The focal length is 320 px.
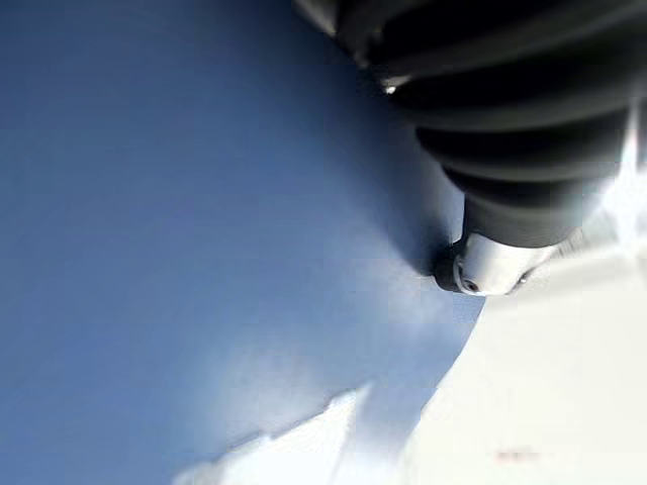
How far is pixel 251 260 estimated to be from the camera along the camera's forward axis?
0.214 ft

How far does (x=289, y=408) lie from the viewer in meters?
0.086

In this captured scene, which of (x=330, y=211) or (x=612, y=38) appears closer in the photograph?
(x=612, y=38)

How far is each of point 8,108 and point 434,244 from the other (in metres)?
0.104

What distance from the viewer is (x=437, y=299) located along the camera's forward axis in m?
0.118

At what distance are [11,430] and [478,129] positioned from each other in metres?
0.092

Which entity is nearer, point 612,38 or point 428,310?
point 612,38

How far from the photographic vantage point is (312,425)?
3.68 inches

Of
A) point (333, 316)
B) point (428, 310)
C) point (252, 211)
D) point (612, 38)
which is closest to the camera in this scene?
point (612, 38)

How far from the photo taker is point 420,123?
0.063m

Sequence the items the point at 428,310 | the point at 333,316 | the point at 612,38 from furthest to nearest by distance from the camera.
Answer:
the point at 428,310 > the point at 333,316 > the point at 612,38

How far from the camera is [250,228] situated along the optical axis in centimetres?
6.3

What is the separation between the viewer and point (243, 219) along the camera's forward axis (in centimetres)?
6.1

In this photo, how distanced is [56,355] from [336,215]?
0.057 m

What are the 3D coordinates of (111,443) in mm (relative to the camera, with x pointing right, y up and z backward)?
(-43, -36, -61)

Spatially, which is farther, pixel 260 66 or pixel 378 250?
pixel 378 250

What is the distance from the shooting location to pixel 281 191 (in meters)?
0.064

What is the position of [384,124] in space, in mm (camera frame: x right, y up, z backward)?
(13, 33, -76)

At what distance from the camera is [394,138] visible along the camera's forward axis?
0.259 feet

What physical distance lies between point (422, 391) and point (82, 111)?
140 millimetres

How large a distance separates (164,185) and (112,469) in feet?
0.189

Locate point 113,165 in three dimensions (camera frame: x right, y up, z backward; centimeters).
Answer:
(-3.3, 1.4, -4.8)

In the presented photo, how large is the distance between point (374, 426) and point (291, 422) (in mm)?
51
